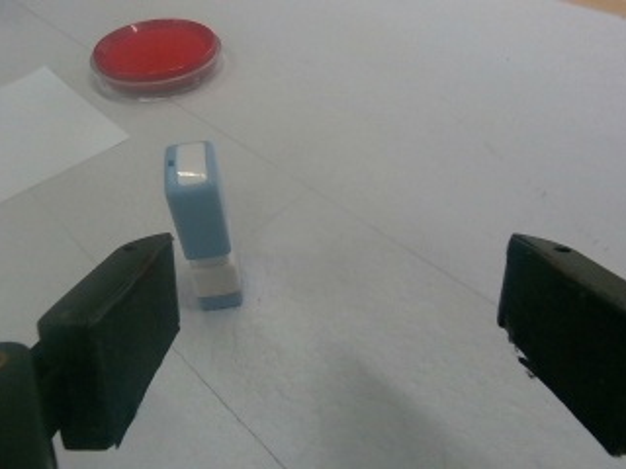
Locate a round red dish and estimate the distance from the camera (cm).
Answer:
(157, 55), 25.8 cm

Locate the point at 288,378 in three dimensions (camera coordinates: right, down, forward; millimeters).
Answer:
(-8, 48, 141)

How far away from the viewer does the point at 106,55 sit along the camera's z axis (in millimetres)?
256

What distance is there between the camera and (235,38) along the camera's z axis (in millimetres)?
300

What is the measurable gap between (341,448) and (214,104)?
0.194 meters

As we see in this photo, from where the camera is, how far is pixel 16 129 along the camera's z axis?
0.747 feet

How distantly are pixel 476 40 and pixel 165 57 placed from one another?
0.689 feet

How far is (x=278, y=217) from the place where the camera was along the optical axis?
0.187m

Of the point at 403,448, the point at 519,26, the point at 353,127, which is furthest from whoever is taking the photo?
the point at 519,26

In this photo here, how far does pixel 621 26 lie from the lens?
0.313m

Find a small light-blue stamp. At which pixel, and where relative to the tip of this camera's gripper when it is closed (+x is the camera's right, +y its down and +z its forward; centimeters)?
(202, 223), offset (-3.7, -1.2, 1.0)

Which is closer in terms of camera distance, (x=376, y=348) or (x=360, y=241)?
(x=376, y=348)

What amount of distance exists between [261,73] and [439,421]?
22.2 centimetres

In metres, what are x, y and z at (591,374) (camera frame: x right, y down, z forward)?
(0.047, 0.023, 0.072)

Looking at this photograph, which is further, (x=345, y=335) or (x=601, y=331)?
(x=345, y=335)

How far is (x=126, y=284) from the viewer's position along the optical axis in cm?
7.4

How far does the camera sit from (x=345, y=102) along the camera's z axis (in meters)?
0.247

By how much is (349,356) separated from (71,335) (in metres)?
0.101

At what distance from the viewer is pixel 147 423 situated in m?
0.131
